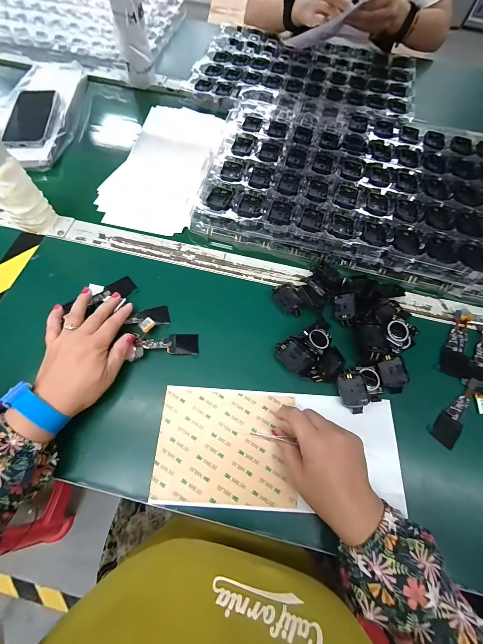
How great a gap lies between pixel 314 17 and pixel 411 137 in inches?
15.34

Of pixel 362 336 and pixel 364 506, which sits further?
pixel 362 336

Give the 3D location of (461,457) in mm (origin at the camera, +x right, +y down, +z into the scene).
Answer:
(258, 159, 316)

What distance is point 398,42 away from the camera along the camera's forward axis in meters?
0.666

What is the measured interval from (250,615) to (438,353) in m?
0.357

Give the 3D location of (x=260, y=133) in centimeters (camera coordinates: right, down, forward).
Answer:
(3.3, -33.1, 47.5)

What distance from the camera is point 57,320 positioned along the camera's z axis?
33.4 cm

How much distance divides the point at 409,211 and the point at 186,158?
1.300 ft

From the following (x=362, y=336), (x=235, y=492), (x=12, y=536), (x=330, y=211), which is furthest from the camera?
(x=12, y=536)

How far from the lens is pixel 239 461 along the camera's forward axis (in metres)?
0.308

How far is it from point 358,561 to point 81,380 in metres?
0.318

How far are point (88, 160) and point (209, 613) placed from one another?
0.759 metres

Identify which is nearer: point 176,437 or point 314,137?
point 176,437

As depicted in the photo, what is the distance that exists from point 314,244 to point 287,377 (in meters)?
0.199

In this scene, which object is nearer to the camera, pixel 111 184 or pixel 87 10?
pixel 111 184

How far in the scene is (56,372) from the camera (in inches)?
11.47

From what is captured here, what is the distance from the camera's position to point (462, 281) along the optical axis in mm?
386

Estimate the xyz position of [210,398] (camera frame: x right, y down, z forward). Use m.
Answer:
(-0.039, 0.095, 0.335)

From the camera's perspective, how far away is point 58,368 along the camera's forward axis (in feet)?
0.964

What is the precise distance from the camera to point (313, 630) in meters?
0.196

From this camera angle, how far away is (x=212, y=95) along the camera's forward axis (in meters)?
0.582

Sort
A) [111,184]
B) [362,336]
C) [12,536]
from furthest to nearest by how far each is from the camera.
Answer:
1. [12,536]
2. [111,184]
3. [362,336]

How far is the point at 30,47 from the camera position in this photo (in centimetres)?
63.1
